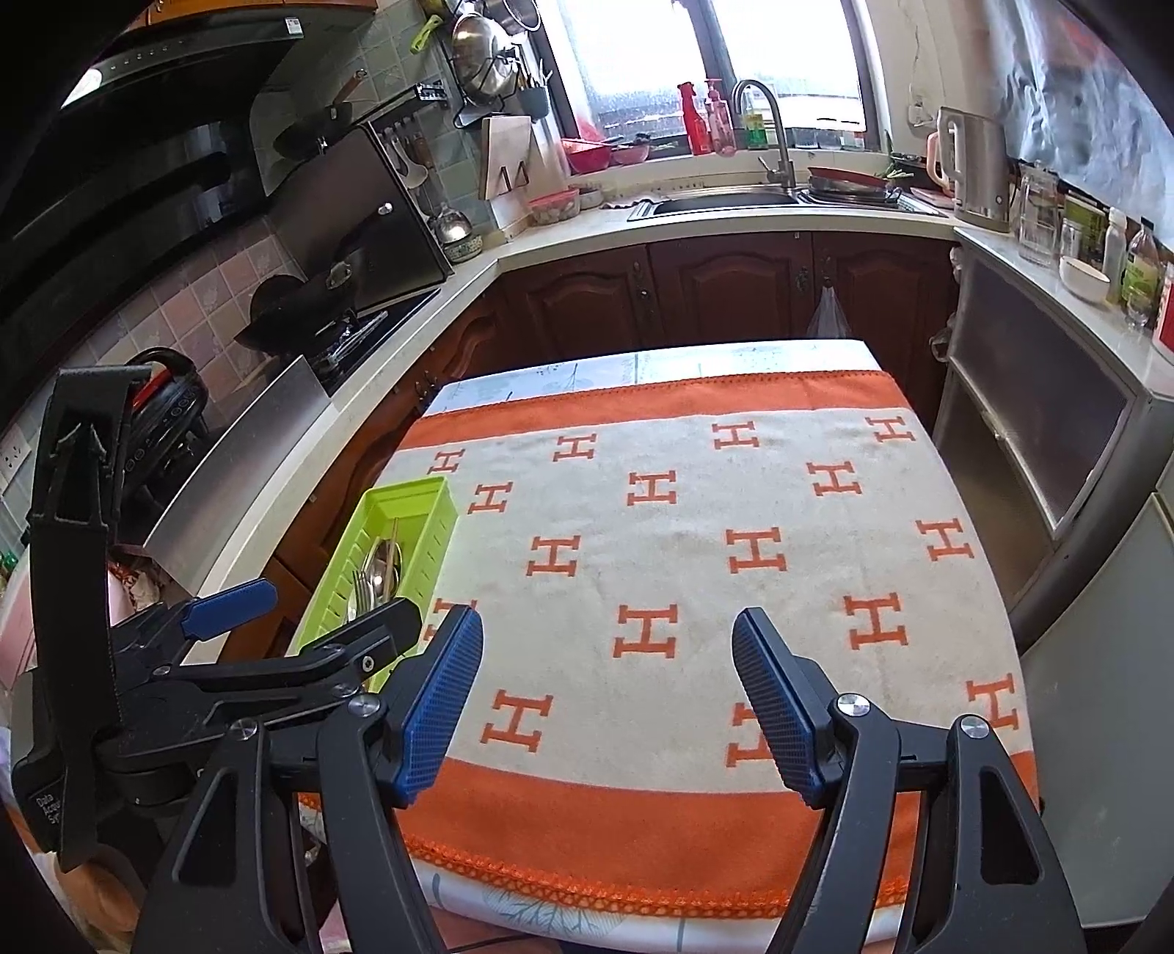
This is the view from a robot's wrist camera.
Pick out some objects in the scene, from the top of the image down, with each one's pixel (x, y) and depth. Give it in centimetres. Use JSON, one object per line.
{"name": "red bottle", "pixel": [696, 128], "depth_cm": 103.5}
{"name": "wooden cutting board", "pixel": [506, 143], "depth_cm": 90.1}
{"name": "metal faucet", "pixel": [784, 175], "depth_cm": 97.7}
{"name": "green plastic basket", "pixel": [423, 511], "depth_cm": 48.4}
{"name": "orange and white tablecloth", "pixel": [609, 777], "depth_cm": 25.9}

